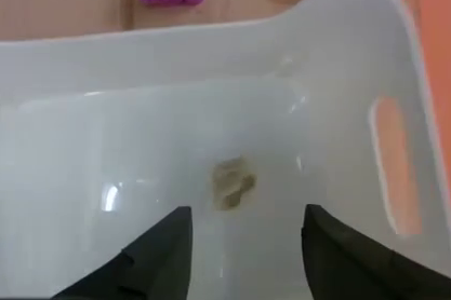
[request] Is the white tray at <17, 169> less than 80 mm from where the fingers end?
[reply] No.
